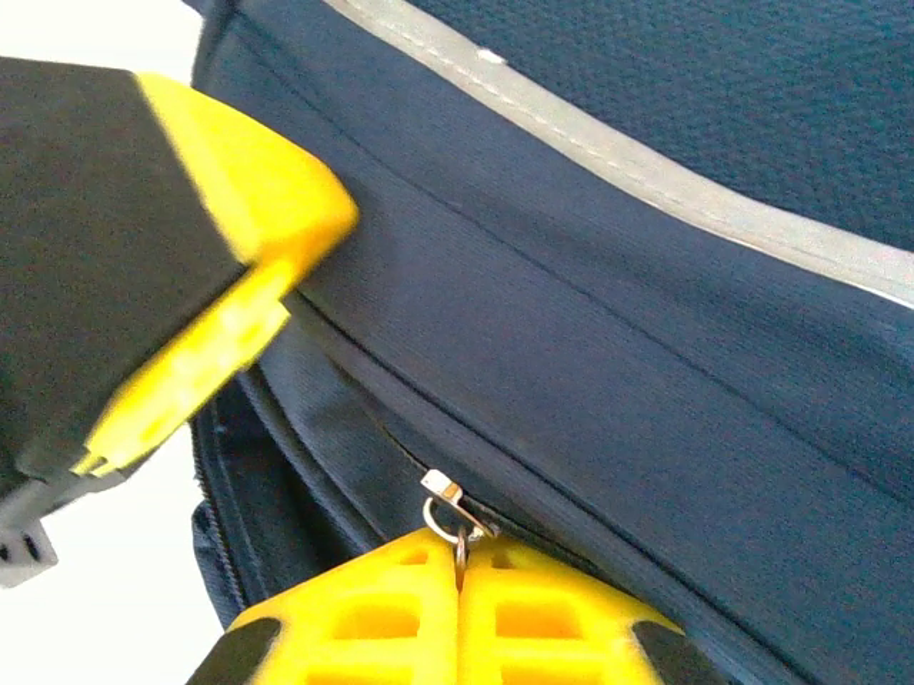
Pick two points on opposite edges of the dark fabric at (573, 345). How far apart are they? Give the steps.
Physical span ≈ 4.6 cm
Opposite edges: (491, 502), (646, 207)
Span in pixels = √((646 - 491)² + (502 - 207)²) = 333 px
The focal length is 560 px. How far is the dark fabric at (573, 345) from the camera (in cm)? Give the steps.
Distance = focal length × physical span / span in pixels = 560 × 4.6 / 333 = 7.7 cm
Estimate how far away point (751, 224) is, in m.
0.072
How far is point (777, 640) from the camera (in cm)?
6.5
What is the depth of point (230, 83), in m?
0.120
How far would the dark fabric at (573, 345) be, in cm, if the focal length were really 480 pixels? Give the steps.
Distance = focal length × physical span / span in pixels = 480 × 4.6 / 333 = 6.6 cm
